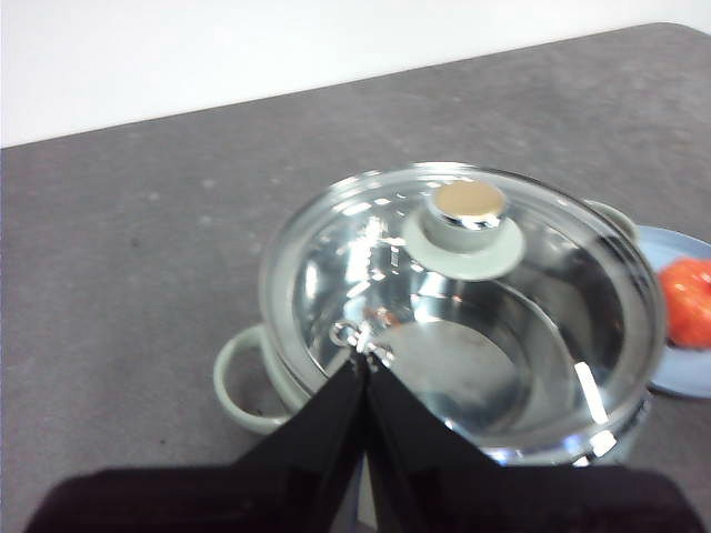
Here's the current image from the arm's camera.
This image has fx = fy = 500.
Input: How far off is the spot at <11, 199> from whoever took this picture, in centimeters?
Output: Along the camera's viewing axis, the spot at <11, 199> is 61.1 centimeters out.
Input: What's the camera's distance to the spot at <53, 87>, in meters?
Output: Along the camera's viewing axis, the spot at <53, 87> is 0.669 meters out.
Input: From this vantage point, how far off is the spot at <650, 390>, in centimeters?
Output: The spot at <650, 390> is at a depth of 41.2 centimeters.
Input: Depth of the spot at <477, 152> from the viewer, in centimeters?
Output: From the lens, the spot at <477, 152> is about 67.2 centimeters away.
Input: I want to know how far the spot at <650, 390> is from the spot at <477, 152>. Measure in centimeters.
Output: Going straight from the spot at <650, 390> to the spot at <477, 152> covers 37.2 centimeters.
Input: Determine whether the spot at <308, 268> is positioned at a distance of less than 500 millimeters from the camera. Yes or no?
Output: Yes.
